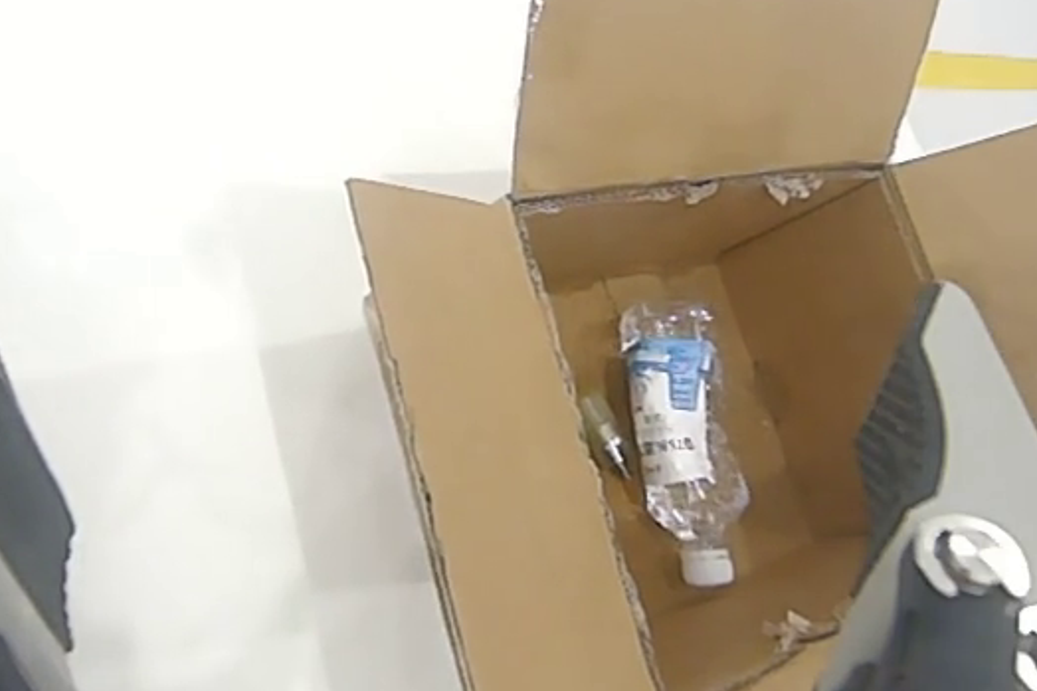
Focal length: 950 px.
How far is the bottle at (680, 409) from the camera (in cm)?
58.7
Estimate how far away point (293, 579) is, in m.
0.490
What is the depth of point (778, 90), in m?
0.512
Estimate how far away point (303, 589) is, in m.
0.490
